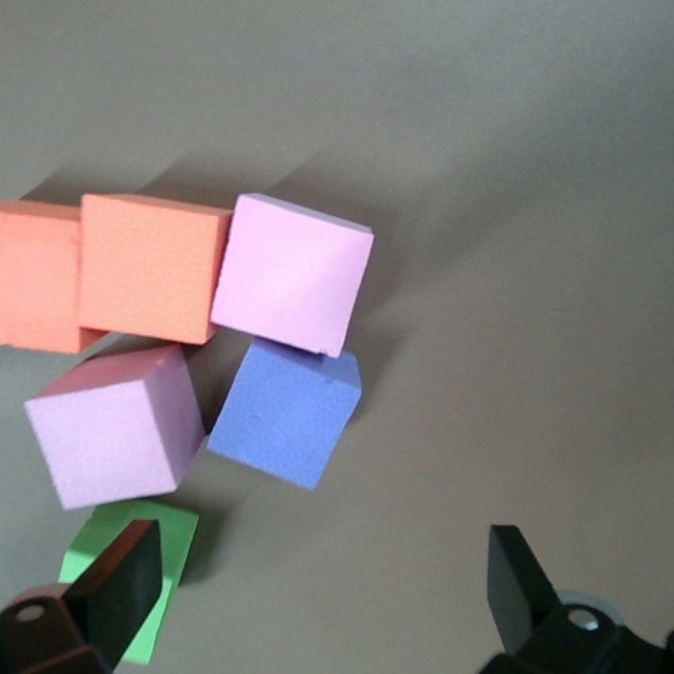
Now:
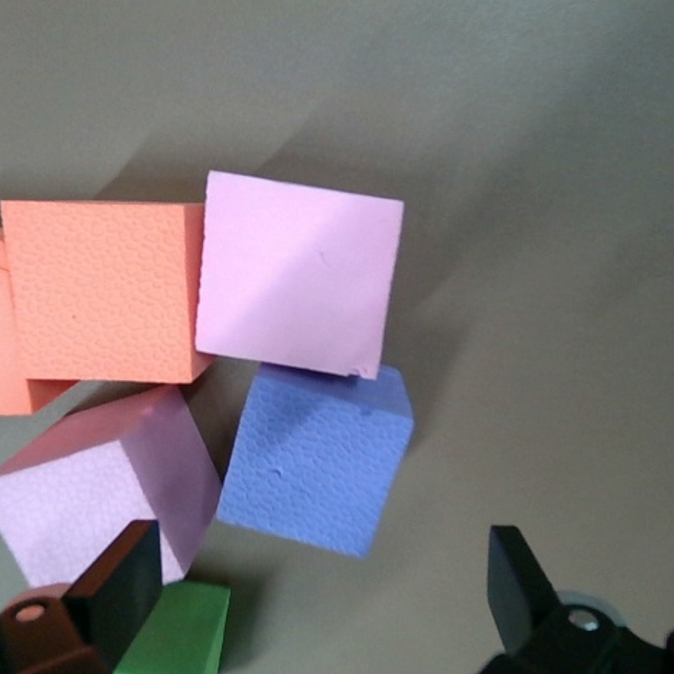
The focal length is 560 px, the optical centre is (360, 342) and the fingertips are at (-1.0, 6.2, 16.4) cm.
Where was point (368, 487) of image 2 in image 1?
[322, 436]
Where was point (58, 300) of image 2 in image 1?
[114, 271]
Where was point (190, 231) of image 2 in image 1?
[219, 234]
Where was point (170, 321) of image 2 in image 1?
[195, 298]
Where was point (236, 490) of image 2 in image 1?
[225, 428]
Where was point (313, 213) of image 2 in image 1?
[309, 232]
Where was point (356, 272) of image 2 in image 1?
[334, 279]
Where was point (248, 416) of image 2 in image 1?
[241, 374]
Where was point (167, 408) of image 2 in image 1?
[174, 362]
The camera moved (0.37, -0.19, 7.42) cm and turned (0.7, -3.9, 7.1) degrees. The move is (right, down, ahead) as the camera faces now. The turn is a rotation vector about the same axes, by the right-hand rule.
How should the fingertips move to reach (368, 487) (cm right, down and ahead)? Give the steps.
In image 1: (322, 436)
Lens distortion: small
Corrected for the turn = (322, 436) rotated by (-0.7, 3.9, -7.1) degrees = (372, 445)
Shift in y = 445 - 487 = -42 px
Pixels from centre = 445 - 342 = 103 px
Depth = (focal length · move down - pixels from centre · move ahead) / shift = (560 · (-0.19) - 103 · 7.42) / (-42) = (-106.4 - 764.26) / (-42) = -870.66 / (-42) = 20.7 cm
Right of the camera = (x - centre x) · depth / focal length = (368 - 360) · 20.7 / 560 = 0.3 cm
Down from the camera = (y - centre y) · depth / focal length = (487 - 342) · 20.7 / 560 = 5.4 cm
From the fingertips = (right, down, depth) - fingertips = (0.3, 5.4, 20.7) - (-1.0, 6.2, 16.4) = (1.3, -0.8, 4.3) cm
Between the fingers? no
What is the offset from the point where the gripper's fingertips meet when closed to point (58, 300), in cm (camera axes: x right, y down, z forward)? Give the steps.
In image 1: (114, 271)
Lens distortion: small
Corrected for the turn = (114, 271) rotated by (-0.7, 3.9, -7.1) degrees = (152, 308)
Shift in x = 152 - 58 = 94 px
Pixels from centre = 152 - 360 = -208 px
Depth = (focal length · move right - pixels from centre · move ahead) / shift = (560 · 0.37 - (-208) · 7.42) / 94 = (207.2 - (-1543.36)) / 94 = 1750.56 / 94 = 18.6 cm
Right of the camera = (x - centre x) · depth / focal length = (58 - 360) · 18.6 / 560 = -10.0 cm
Down from the camera = (y - centre y) · depth / focal length = (300 - 342) · 18.6 / 560 = -1.4 cm
From the fingertips = (right, down, depth) - fingertips = (-10.0, -1.4, 18.6) - (-1.0, 6.2, 16.4) = (-9.0, -7.6, 2.2) cm
Between the fingers? no
